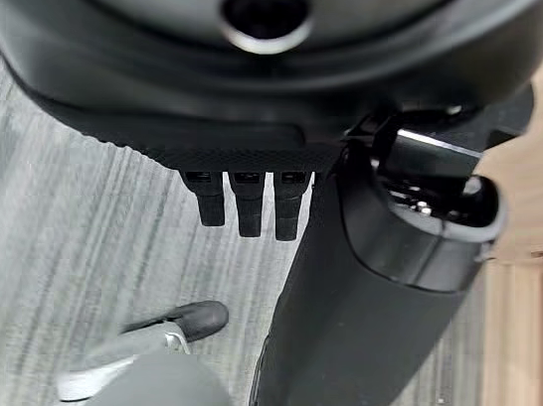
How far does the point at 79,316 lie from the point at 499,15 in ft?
2.088

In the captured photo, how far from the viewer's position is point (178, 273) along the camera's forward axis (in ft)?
1.868

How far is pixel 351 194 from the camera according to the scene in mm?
60

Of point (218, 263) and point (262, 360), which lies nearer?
point (262, 360)

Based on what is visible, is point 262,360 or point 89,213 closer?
point 262,360

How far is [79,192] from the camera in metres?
0.561

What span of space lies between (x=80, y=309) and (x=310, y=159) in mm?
591

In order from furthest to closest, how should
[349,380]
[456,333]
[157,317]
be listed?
1. [456,333]
2. [157,317]
3. [349,380]

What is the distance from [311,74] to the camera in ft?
0.169

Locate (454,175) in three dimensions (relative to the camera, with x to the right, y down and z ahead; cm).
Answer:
(3.6, -0.5, 5.9)

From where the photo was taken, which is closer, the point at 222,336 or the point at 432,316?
the point at 432,316

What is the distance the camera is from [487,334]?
720 mm

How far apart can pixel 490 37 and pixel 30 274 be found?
2.162ft

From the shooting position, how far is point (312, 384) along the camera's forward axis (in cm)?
7.9

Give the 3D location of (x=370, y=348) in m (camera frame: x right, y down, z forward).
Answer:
(0.023, 0.034, 0.068)

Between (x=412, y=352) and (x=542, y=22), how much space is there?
66mm

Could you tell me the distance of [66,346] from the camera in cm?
50.0

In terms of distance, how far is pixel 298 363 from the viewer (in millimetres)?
79

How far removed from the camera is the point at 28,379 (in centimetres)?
47.6

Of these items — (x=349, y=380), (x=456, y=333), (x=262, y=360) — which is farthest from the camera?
(x=456, y=333)

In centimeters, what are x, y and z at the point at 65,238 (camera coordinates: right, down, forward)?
(-36.5, 6.4, 53.8)

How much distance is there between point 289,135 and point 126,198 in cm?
58.3

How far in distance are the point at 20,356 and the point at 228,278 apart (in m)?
0.357
